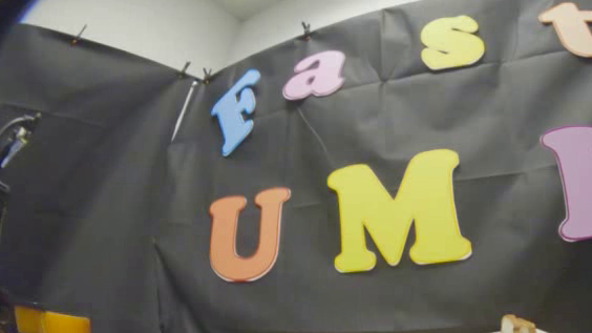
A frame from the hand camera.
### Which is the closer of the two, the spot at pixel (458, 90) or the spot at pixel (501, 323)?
The spot at pixel (501, 323).

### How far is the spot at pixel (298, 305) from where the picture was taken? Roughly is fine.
86 cm.

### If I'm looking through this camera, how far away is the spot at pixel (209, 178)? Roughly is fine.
130 cm.

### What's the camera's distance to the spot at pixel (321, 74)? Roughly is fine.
121 cm.

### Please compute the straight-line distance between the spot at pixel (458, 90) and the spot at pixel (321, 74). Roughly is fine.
50 cm.

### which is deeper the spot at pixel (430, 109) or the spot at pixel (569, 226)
The spot at pixel (430, 109).

